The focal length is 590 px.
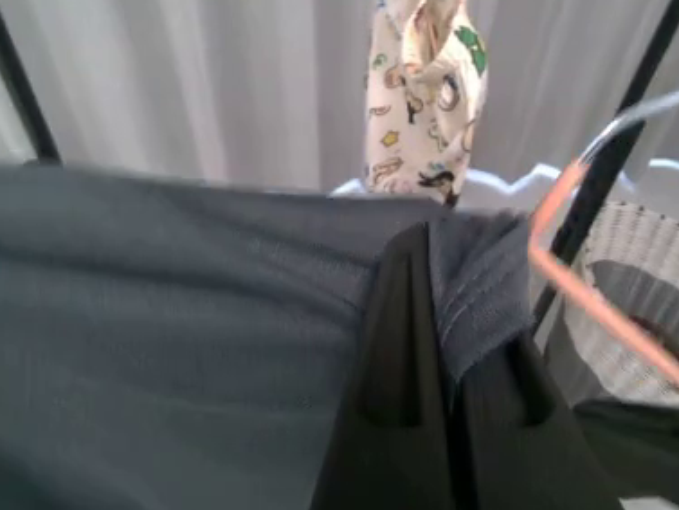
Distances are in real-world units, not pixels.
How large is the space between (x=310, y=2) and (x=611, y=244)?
2.579 feet

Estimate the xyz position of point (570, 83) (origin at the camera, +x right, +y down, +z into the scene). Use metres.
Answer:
(0.602, -0.445, 1.483)

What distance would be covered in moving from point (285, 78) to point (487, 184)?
693 mm

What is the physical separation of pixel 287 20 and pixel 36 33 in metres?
0.494

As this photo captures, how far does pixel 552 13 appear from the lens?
1312mm

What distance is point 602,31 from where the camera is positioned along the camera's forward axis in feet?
4.487

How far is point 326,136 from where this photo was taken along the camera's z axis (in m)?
1.494

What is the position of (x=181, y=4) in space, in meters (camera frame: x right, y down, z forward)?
(-0.312, -0.497, 1.186)

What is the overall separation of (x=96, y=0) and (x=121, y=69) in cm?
15.3

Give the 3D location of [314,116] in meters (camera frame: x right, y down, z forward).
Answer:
(-0.058, -0.338, 1.442)

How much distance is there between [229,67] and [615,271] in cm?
93.4

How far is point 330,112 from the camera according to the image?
1.439 metres

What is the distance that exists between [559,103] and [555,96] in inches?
1.16

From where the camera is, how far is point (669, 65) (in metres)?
1.455

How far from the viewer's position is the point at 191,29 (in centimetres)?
122.7

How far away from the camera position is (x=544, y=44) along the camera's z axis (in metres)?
1.373

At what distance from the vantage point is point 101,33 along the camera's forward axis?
1206 mm

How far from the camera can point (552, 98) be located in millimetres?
1512
